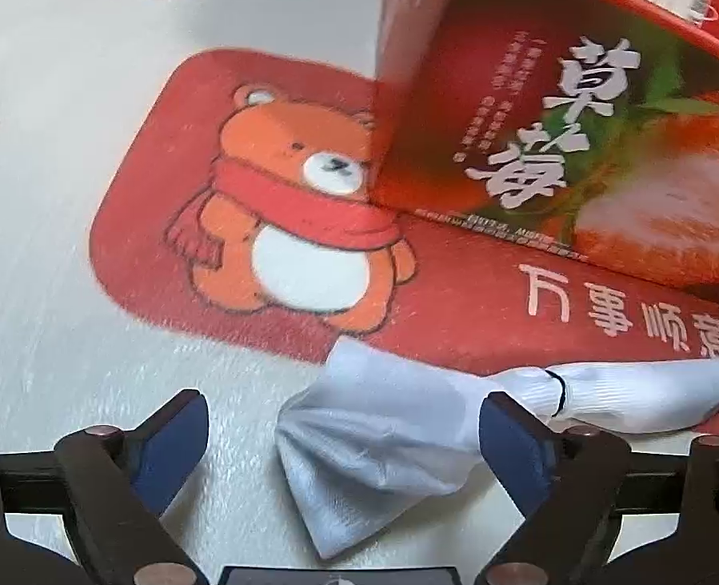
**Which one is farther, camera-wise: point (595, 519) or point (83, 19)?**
Point (83, 19) sits farther back.

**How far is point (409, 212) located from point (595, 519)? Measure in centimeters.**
Somewhere around 20.1 centimetres.

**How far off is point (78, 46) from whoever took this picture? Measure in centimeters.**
About 27.1 centimetres from the camera.

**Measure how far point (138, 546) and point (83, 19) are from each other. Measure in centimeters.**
Around 31.3 centimetres.

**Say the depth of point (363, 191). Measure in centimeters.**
26.4 centimetres from the camera.

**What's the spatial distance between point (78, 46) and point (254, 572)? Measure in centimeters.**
Around 29.6 centimetres, point to point.

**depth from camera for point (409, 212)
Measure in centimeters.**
It's roughly 26.3 centimetres from the lens.

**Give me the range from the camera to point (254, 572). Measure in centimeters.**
Around 6.3 centimetres.

